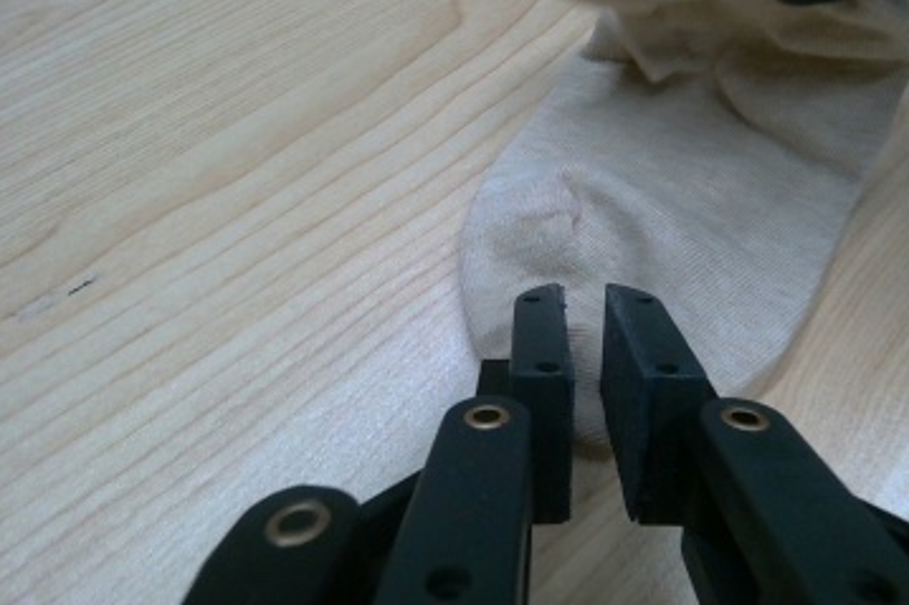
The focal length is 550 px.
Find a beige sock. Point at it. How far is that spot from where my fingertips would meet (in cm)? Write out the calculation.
Where the fingertips would meet: at (579, 333), depth ≈ 11.2 cm
Beige sock: at (672, 188), depth ≈ 11.9 cm
Forward = object depth − fingertip depth = 11.9 − 11.2 = 0.7 cm
Right of the fingertips ≈ 2.1 cm
Down from the fingertips ≈ -3.1 cm
Straight-line distance = √(forward² + right² + down²) = √(0.7² + 2.1² + (-3.1)²) = 3.8 cm
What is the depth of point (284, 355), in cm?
11.4
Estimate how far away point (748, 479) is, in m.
0.058
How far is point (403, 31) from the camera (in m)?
0.171
